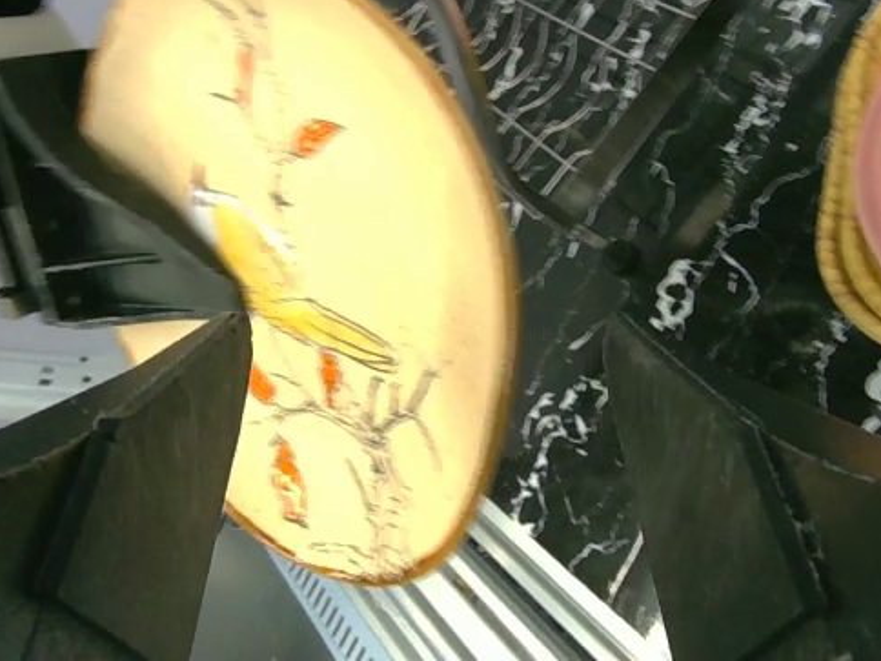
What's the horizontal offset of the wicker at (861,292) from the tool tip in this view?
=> Around 7.6 inches right.
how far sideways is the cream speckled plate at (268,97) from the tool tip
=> 1.8 inches left.
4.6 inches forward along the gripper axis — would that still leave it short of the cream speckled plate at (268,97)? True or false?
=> false
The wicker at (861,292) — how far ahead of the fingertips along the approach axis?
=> Roughly 4.0 inches.
